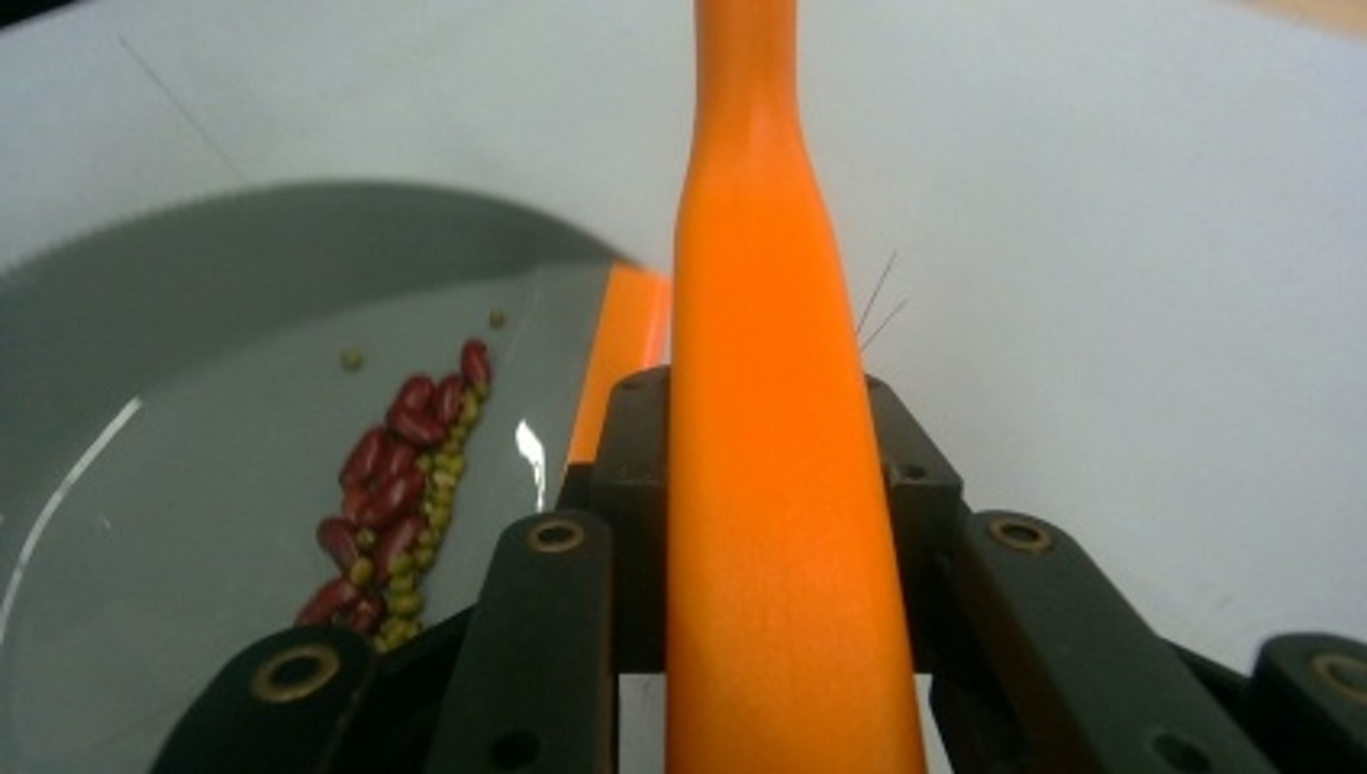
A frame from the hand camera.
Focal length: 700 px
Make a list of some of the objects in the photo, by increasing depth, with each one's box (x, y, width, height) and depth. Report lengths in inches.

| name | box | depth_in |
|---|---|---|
| red kidney bean | [342, 593, 45, 42] | 5.7 |
| red kidney bean | [297, 577, 64, 49] | 5.8 |
| red kidney bean | [374, 513, 52, 71] | 6.0 |
| red kidney bean | [316, 516, 45, 55] | 6.1 |
| red kidney bean | [361, 468, 65, 64] | 6.2 |
| red kidney bean | [342, 487, 29, 35] | 6.3 |
| red kidney bean | [377, 439, 42, 42] | 6.5 |
| red kidney bean | [339, 426, 51, 61] | 6.6 |
| red kidney bean | [387, 406, 58, 42] | 6.6 |
| red kidney bean | [432, 374, 32, 52] | 6.8 |
| red kidney bean | [390, 374, 45, 42] | 6.9 |
| red kidney bean | [461, 339, 32, 51] | 7.1 |
| gray plate | [0, 187, 616, 587] | 7.2 |

